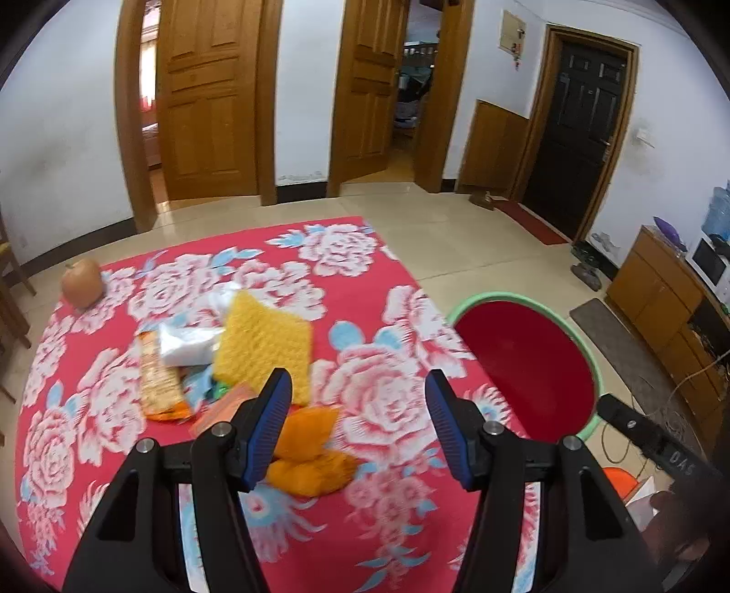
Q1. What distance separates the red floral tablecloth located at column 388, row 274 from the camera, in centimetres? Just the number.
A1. 35.6

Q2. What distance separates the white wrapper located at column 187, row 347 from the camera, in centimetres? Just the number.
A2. 19.8

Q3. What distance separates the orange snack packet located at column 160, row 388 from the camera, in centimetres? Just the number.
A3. 18.2

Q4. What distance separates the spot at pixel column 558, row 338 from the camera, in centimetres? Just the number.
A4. 35.0

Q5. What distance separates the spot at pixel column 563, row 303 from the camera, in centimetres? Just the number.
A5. 127.7

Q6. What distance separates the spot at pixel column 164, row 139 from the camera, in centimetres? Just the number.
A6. 138.5

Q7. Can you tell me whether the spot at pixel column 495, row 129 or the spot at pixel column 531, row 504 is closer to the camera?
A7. spot at pixel column 531, row 504

